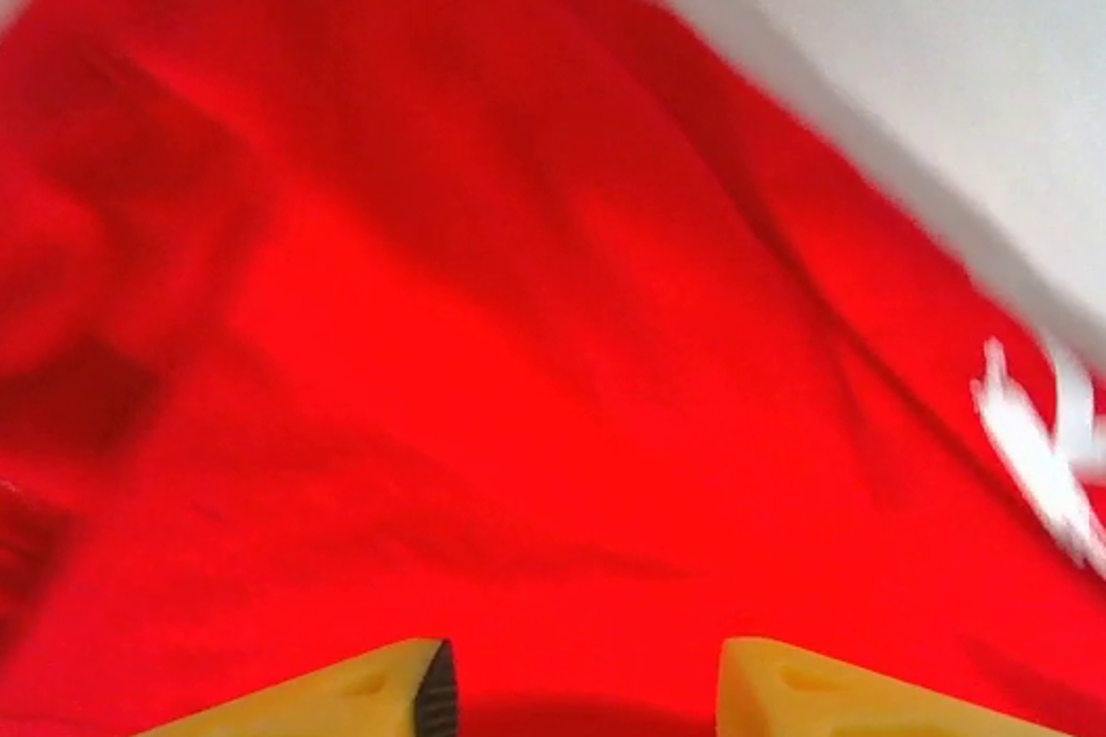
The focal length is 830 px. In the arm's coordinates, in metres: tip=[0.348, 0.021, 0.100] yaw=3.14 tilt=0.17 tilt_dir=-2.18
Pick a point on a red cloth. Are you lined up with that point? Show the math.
Red cloth: at (527, 353)
Where the gripper would land: (544, 428)
Offset right in the picture ~ -0.003 m
Offset up in the picture ~ 0.016 m
Picture right, in the arm's axes = (cos(yaw), sin(yaw)) = (cos(3.14), sin(3.14)) = (-1.000, 0.002)
Picture up, in the arm's axes = (-sin(yaw), cos(yaw)) = (-0.002, -1.000)
Move = offset right * picture right + offset up * picture up = -0.003 * (-1.000, 0.002) + 0.016 * (-0.002, -1.000) = (0.003, -0.016) m
New position = tip + move = (0.348, 0.021) + (0.003, -0.016) = (0.351, 0.005) m
Distance to move = sqrt(0.003**2 + (-0.016)**2) = 0.016 m
Lined up (within 0.02 m)? 0.016 < 0.02, so yes
